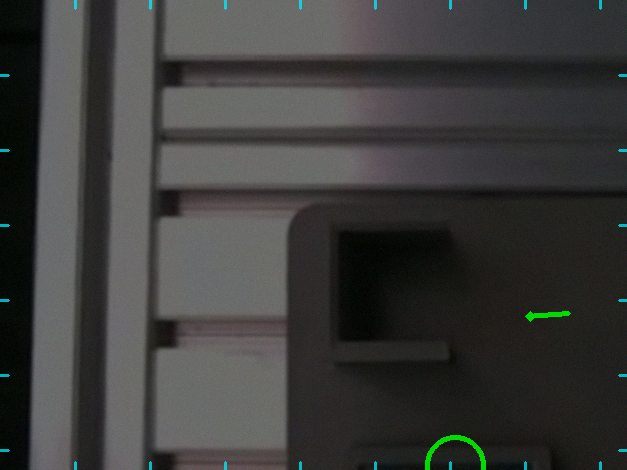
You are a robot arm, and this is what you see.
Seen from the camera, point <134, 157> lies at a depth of 11.5 inches.
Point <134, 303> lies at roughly 11.3 inches from the camera.
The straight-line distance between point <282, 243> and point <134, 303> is 1.9 inches.
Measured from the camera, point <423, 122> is 11.1 inches away.
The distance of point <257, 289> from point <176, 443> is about 2.1 inches.
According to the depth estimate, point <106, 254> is 11.4 inches from the camera.
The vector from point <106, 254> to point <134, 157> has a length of 1.2 inches.
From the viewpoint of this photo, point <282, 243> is 11.1 inches away.
